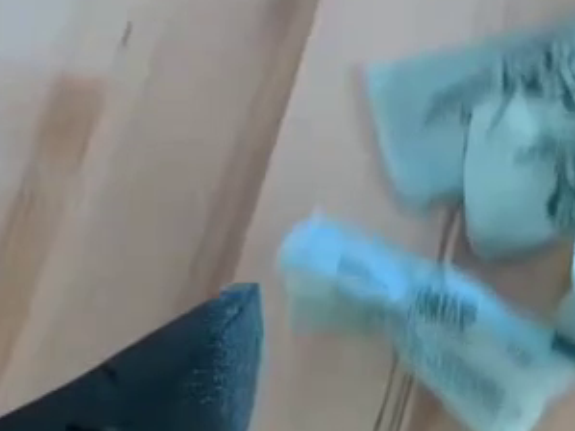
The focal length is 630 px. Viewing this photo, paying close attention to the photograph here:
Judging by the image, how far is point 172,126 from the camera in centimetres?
14.8

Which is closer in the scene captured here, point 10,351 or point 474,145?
point 474,145

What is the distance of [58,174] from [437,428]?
102 mm

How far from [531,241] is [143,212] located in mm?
85

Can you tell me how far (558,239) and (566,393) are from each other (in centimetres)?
3.0

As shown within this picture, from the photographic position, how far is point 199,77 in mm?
149

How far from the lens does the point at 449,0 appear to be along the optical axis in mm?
136

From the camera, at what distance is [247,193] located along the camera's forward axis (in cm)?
14.0

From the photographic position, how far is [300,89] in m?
0.141

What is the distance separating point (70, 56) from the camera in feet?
0.522

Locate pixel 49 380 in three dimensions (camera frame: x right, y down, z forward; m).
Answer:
(-0.050, 0.035, 0.144)

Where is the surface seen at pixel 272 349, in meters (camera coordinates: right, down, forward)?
(-0.003, 0.028, 0.132)

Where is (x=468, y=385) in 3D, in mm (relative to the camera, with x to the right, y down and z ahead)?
(35, 33, 119)

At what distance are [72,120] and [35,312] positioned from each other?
1.76 inches

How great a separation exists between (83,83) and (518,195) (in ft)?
0.343

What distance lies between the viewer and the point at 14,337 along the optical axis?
0.148 metres

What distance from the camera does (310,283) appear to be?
5.20 inches

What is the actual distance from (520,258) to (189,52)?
89 mm

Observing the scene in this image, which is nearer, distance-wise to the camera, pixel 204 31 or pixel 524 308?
pixel 524 308

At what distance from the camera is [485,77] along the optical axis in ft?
0.421

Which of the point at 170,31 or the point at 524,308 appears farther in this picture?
the point at 170,31
